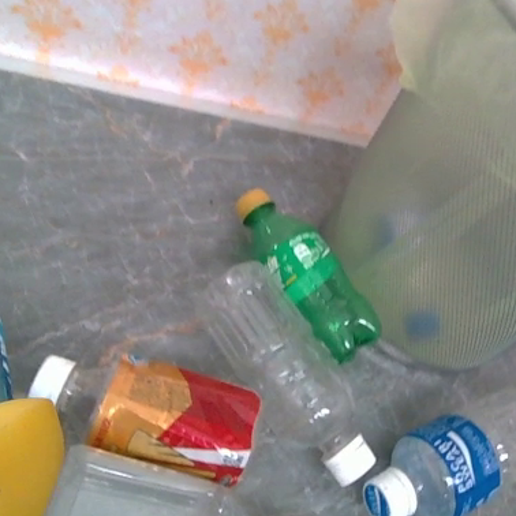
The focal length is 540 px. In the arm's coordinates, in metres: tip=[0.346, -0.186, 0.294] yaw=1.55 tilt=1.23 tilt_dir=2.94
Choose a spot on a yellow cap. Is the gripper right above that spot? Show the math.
Yellow cap: pixel (254, 197)
Where the gripper would land: below the picture
Error right in the picture ≈ 0.050 m
Error up in the picture ≈ 0.287 m
Picture right, in the arm's axes = (cos(yaw), sin(yaw)) = (cos(1.55), sin(1.55)) = (0.021, 1.000)
Picture up, in the arm's axes = (-sin(yaw), cos(yaw)) = (-1.000, 0.021)
Move = error right × picture right + error up × picture up = 0.050 × (0.021, 1.000) + 0.287 × (-1.000, 0.021) = (-0.286, 0.056) m
Target = tip + move = (0.346, -0.186) + (-0.286, 0.056) = (0.060, -0.130) m
Length of the move = √((-0.286)² + 0.056²) = 0.291 m
Lined up (within 0.02 m)? 0.291 ≥ 0.02, so no
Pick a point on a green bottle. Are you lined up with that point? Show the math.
Green bottle: pixel (290, 247)
Where the gripper would land: below the picture
Error right in the picture ≈ 0.079 m
Error up in the picture ≈ 0.232 m
Picture right, in the arm's axes = (cos(yaw), sin(yaw)) = (cos(1.55), sin(1.55)) = (0.021, 1.000)
Picture up, in the arm's axes = (-sin(yaw), cos(yaw)) = (-1.000, 0.021)
Move = error right × picture right + error up × picture up = 0.079 × (0.021, 1.000) + 0.232 × (-1.000, 0.021) = (-0.230, 0.084) m
Target = tip + move = (0.346, -0.186) + (-0.230, 0.084) = (0.116, -0.102) m
Length of the move = √((-0.230)² + 0.084²) = 0.245 m
Lined up (within 0.02 m)? 0.245 ≥ 0.02, so no
